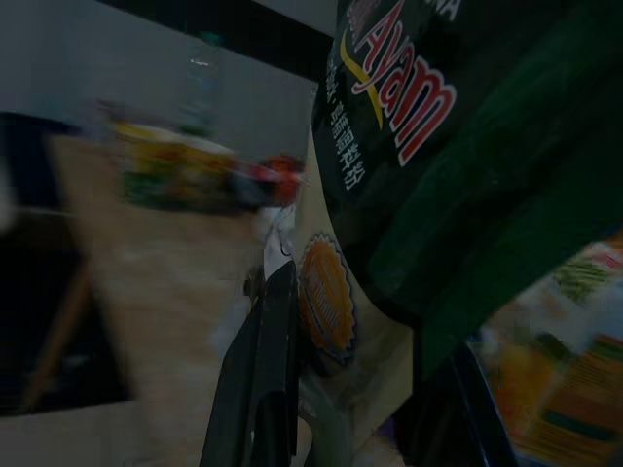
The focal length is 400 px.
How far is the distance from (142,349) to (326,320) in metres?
0.261

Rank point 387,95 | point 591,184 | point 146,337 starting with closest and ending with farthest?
point 591,184
point 387,95
point 146,337

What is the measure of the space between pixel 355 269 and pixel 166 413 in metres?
0.228

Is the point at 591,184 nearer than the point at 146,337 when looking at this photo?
Yes

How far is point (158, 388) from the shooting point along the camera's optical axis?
0.845ft

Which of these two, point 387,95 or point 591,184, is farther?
point 387,95

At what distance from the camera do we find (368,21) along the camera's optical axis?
7.6 cm

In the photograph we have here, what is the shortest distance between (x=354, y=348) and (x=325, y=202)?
0.088 feet

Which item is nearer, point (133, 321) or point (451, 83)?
point (451, 83)

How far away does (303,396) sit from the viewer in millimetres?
83

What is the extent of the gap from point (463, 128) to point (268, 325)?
47mm

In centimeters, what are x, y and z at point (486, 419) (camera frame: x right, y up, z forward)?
(2.7, -3.0, 6.3)

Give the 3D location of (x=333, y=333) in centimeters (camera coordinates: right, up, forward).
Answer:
(0.3, -1.8, 7.1)

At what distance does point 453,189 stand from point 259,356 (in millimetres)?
42

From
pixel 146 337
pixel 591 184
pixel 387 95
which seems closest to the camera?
pixel 591 184

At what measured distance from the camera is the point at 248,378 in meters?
0.065

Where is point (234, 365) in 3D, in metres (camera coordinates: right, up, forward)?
(-0.014, -0.023, 0.070)

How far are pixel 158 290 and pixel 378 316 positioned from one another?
0.346 metres

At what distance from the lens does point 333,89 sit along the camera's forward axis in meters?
0.081

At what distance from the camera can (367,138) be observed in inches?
2.65

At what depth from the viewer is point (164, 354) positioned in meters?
0.290

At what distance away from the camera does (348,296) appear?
6.7 centimetres

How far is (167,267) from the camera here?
1.363 feet
